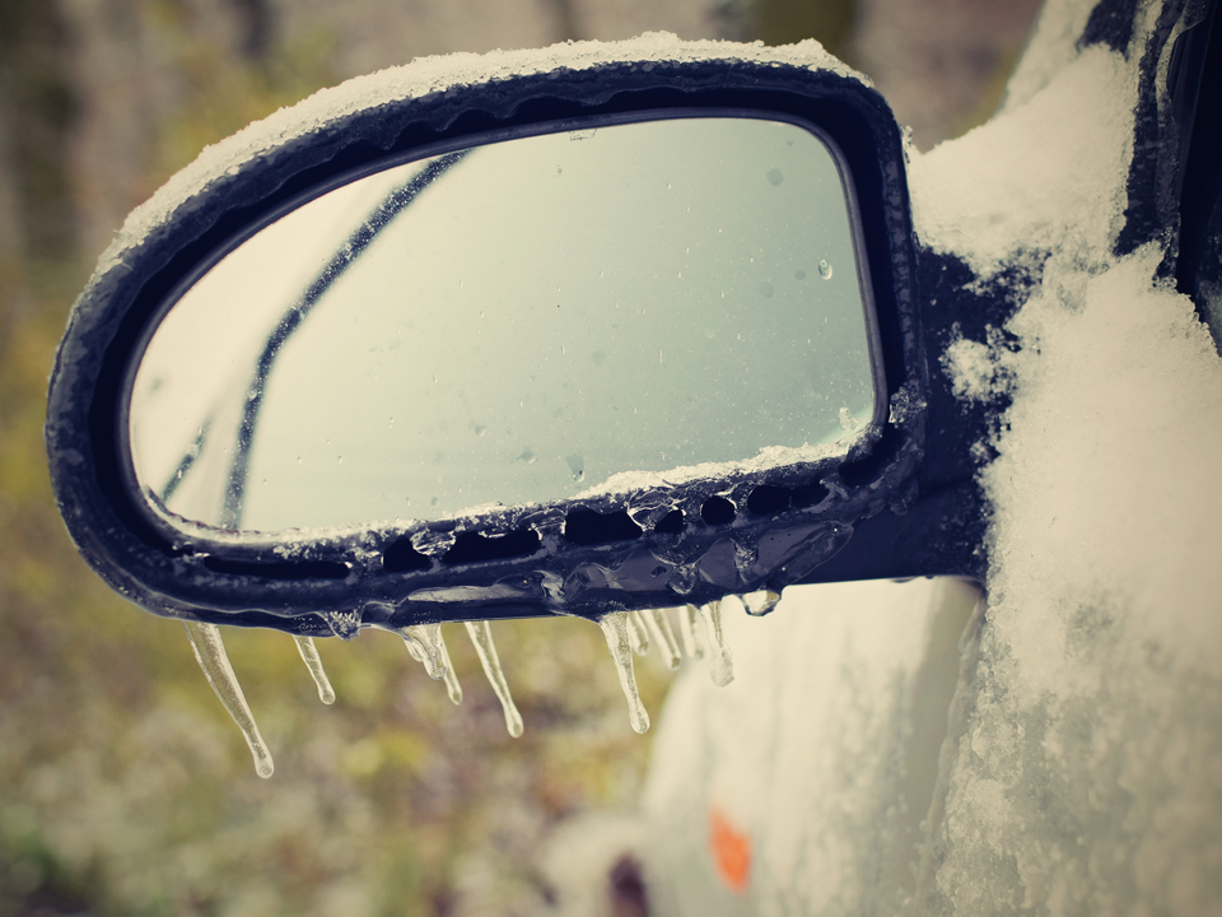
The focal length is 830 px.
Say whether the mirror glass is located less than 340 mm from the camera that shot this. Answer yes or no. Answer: yes
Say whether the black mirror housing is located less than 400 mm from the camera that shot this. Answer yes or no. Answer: yes
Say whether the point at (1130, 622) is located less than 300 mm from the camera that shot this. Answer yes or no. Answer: yes
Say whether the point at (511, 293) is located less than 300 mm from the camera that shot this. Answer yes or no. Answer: yes
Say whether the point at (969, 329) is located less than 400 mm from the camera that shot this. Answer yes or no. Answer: yes
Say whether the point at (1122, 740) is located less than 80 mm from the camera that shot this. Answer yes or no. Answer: no
